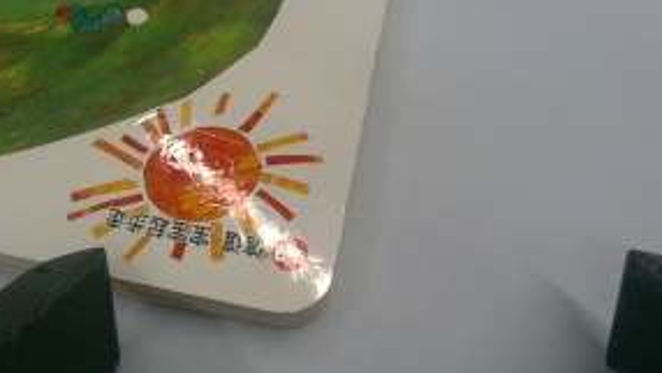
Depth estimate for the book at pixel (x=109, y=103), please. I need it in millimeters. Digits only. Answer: 118
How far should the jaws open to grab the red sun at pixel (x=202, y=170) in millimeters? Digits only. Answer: 25
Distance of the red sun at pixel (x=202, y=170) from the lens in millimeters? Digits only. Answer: 108
